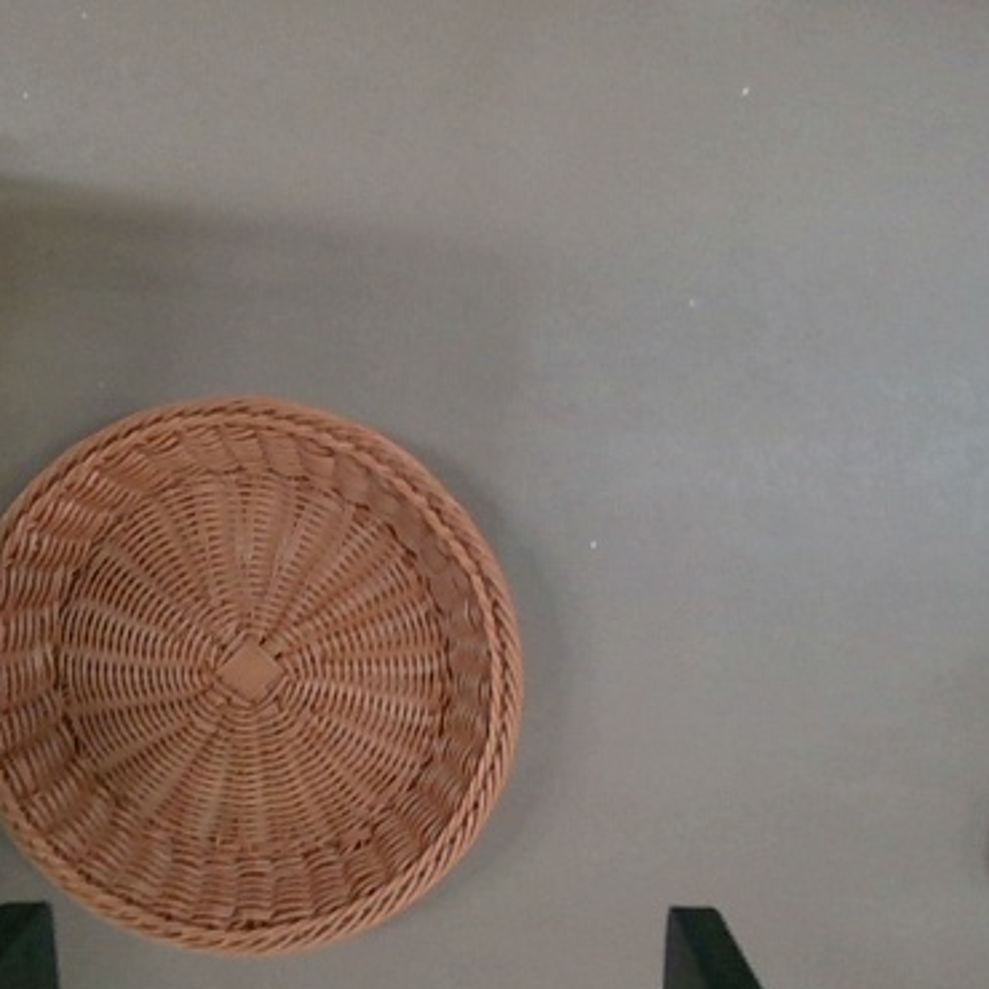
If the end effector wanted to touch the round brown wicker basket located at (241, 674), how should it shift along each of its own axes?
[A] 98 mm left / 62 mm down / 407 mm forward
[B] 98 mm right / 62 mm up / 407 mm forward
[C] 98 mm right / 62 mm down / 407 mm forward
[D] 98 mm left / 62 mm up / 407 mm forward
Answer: [A] 98 mm left / 62 mm down / 407 mm forward
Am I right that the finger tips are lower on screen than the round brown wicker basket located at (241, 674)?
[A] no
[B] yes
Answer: [B] yes
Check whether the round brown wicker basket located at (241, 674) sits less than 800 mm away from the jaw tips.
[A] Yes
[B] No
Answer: [A] Yes
